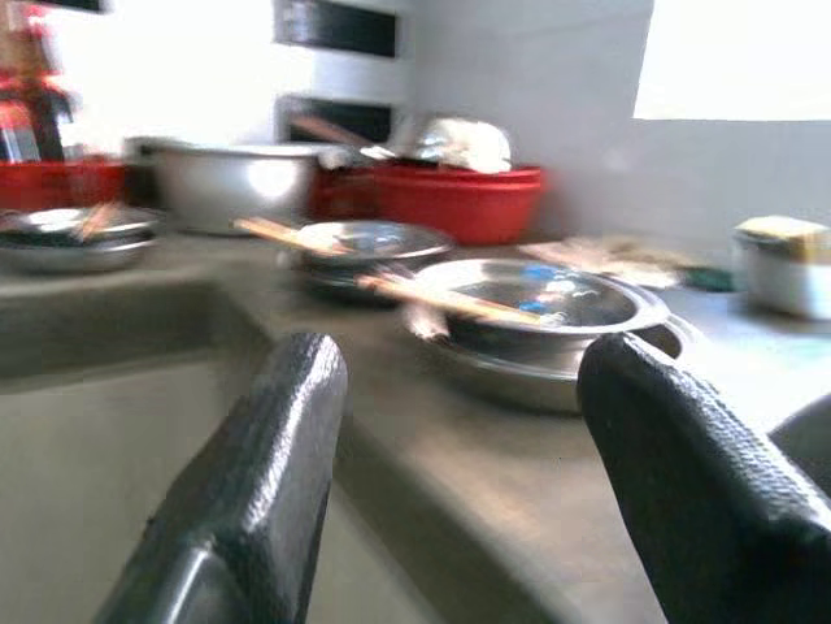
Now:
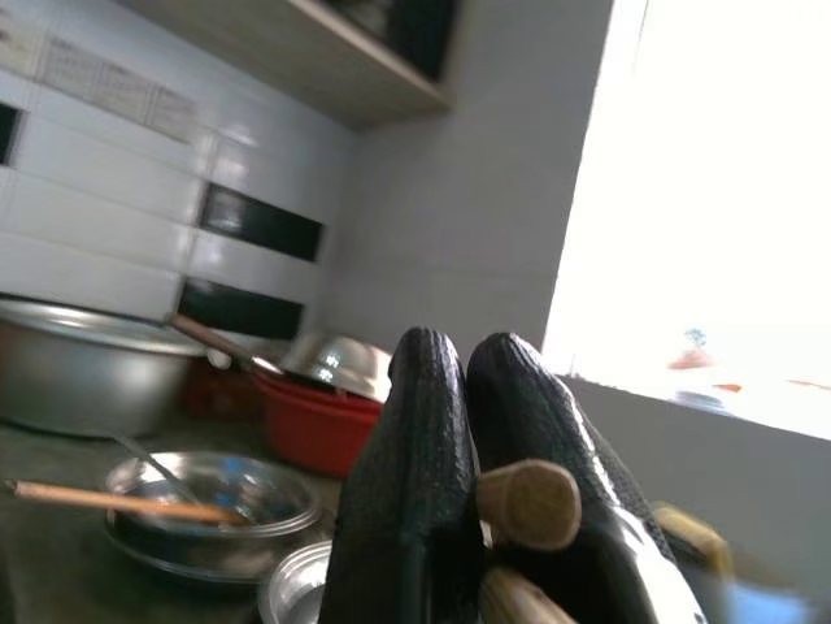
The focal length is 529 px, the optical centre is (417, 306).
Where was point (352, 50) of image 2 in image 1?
out of view
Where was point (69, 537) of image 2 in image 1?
[270, 284]
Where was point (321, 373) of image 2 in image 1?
[423, 154]
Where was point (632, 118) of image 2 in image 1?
out of view
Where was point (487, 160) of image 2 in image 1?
out of view
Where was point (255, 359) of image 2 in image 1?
[364, 150]
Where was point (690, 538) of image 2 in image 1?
[779, 231]
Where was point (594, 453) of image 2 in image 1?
on the gripper
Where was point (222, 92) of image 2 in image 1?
out of view
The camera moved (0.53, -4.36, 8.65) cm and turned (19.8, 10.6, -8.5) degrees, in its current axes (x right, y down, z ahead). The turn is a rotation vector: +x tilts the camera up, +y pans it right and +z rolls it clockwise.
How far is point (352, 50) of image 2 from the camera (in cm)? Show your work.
Match in image 1: out of view, so can't triangulate
Depth by eye ≈ 87.1 cm
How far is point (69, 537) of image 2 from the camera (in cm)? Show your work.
Match in image 1: (270, 284)
Lens distortion: small
With the camera's turn undone = (270, 284) rotated by (-19.8, -10.6, 8.5) degrees = (139, 444)
Shift in y = 444 − 537 = -93 px
Pixels from centre = 444 − 306 = 138 px
Depth = (focal length × move down − pixels from centre × move ahead) / shift = (529 × (-4.36) − 138 × 8.65) / (-93) = (-2306.44 − 1193.7) / (-93) = -3500.14 / (-93) = 37.6 cm
